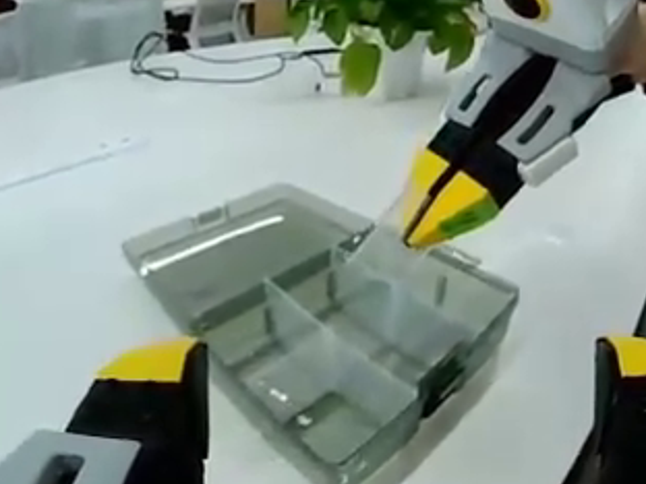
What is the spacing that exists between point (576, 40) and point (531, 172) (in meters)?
0.067

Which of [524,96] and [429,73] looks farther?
[429,73]

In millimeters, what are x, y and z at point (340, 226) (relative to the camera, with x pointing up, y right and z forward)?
(12, 14, 338)

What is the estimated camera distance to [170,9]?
2.657 m

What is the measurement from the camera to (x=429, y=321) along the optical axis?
0.240m

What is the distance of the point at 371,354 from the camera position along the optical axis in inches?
10.62

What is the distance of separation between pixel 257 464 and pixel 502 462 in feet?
0.414

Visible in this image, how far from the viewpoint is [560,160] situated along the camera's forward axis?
7.35 inches

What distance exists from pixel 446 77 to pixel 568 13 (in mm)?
820

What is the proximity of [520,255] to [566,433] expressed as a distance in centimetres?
18.3

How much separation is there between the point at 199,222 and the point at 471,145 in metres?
0.223

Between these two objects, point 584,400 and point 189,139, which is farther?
point 189,139

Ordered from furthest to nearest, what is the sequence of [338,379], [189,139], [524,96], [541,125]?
[189,139] → [338,379] → [524,96] → [541,125]

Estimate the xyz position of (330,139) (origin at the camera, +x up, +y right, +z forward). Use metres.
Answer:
(0.135, 0.009, 0.569)

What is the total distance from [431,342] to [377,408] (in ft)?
0.174

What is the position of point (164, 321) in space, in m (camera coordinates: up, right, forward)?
(-0.059, -0.111, 0.290)

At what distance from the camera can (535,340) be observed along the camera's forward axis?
27.2 cm

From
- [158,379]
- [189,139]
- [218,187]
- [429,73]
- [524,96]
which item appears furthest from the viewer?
[429,73]

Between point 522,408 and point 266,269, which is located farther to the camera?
point 266,269

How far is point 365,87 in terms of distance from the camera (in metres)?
0.675

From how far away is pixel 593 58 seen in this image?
0.529ft

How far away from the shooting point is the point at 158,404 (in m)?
0.083

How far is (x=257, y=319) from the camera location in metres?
0.267
